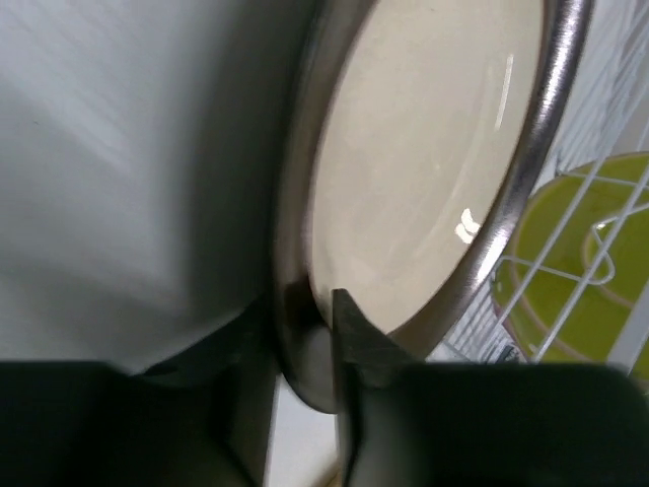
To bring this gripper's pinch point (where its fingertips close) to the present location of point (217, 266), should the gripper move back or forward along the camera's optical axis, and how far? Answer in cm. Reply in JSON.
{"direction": "back", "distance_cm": 2.5}

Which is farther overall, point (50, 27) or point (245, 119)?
point (245, 119)

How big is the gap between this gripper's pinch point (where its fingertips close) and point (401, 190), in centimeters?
6.6

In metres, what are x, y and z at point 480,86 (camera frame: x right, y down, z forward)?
(0.078, -0.080, 0.193)

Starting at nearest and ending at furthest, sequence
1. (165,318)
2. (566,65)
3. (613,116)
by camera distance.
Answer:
1. (165,318)
2. (566,65)
3. (613,116)

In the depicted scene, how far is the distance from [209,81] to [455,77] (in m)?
0.120

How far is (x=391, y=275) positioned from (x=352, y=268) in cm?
3.8

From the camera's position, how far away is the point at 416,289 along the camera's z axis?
0.229m

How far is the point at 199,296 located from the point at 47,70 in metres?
0.071

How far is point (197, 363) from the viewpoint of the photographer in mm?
77

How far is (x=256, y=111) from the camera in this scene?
0.369 feet

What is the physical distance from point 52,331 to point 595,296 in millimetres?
290

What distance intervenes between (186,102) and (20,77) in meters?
0.033

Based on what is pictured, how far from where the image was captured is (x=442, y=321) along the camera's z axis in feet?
0.832

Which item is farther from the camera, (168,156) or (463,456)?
(168,156)

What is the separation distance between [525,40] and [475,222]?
10.3cm

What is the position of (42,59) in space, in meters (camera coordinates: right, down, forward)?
(-0.052, -0.035, 0.073)

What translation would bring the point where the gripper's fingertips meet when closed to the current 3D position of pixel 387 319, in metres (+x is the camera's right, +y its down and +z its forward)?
(0.042, 0.021, 0.065)

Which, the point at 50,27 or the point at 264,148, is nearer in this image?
the point at 50,27

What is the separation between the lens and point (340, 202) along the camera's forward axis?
0.480ft

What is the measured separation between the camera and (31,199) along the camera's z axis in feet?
0.263

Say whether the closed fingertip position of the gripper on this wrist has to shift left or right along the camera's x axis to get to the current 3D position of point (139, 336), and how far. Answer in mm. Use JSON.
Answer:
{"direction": "left", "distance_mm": 47}

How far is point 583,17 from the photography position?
0.708 ft

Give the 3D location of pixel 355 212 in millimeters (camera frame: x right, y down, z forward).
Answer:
(14, -15, 157)

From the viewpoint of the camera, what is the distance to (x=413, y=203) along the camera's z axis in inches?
7.49

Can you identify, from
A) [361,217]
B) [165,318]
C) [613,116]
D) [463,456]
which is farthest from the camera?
[613,116]

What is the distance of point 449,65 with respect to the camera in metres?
0.165
